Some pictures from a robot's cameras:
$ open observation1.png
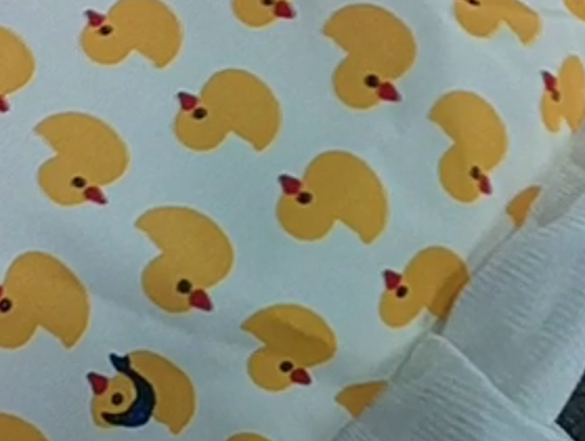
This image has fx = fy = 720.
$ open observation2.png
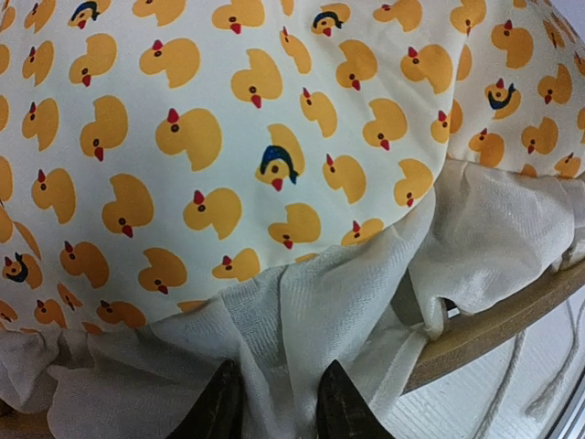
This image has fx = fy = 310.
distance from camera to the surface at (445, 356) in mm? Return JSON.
{"value_mm": 95}
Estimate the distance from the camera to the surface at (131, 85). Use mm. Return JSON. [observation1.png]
{"value_mm": 113}
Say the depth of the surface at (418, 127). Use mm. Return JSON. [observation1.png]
{"value_mm": 111}
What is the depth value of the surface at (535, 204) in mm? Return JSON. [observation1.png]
{"value_mm": 114}
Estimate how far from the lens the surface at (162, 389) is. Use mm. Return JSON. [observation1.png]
{"value_mm": 106}
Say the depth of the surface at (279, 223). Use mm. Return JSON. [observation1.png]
{"value_mm": 110}
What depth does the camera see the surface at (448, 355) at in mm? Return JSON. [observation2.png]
{"value_mm": 95}
